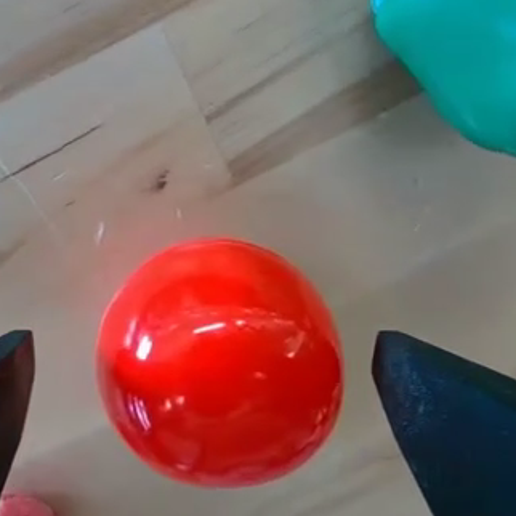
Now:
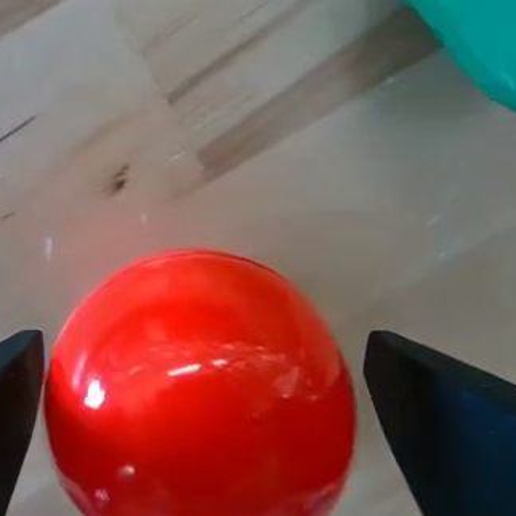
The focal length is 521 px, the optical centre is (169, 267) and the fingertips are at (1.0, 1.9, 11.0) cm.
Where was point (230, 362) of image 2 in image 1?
[248, 323]
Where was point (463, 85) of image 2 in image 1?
[441, 122]
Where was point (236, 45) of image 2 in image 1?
[263, 79]
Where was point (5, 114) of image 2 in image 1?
[76, 122]
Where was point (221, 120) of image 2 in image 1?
[248, 138]
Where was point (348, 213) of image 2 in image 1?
[345, 220]
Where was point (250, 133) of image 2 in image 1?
[270, 149]
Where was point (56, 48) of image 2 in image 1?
[121, 73]
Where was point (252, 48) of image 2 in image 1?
[275, 82]
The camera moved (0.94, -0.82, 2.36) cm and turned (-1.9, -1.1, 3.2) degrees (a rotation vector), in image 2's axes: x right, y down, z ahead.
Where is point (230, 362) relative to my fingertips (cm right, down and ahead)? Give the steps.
Same point in image 1: (248, 323)
Lens distortion: small
Corrected for the turn = (248, 323) rotated by (1.9, 1.1, -3.2) degrees = (261, 301)
Disparity in y = 301 - 362 = -61 px
Pixels from centre = 301 - 267 = 34 px
Depth = (focal length * move down - pixels from centre * move ahead) / disparity = (521 * (-0.82) - 34 * 2.36) / (-61) = (-427.22 - 80.24) / (-61) = -507.46 / (-61) = 8.3 cm
Right of the camera = (x - centre x) * depth / focal length = (230 - 169) * 8.3 / 521 = 1.0 cm
Down from the camera = (y - centre y) * depth / focal length = (362 - 267) * 8.3 / 521 = 1.5 cm
Offset = (right, down, depth) - fingertips = (1.0, 1.5, 8.3) - (1.0, 1.9, 11.0) = (0.0, -0.4, -2.7) cm
Would closing now pinch that exact spot? maybe
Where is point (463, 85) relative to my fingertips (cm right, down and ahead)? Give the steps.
Same point in image 1: (441, 122)
Lens distortion: small, but the parallax is too slight for a reliable depth
Estimated depth: about 10.7 cm
Right of the camera = (x - centre x) * depth / focal length = (463 - 169) * 10.7 / 521 = 6.0 cm
Down from the camera = (y - centre y) * depth / focal length = (85 - 267) * 10.7 / 521 = -3.7 cm
Offset = (right, down, depth) - fingertips = (6.0, -3.7, 10.7) - (1.0, 1.9, 11.0) = (5.0, -5.6, -0.3) cm
Would closing now pinch that exact spot? no
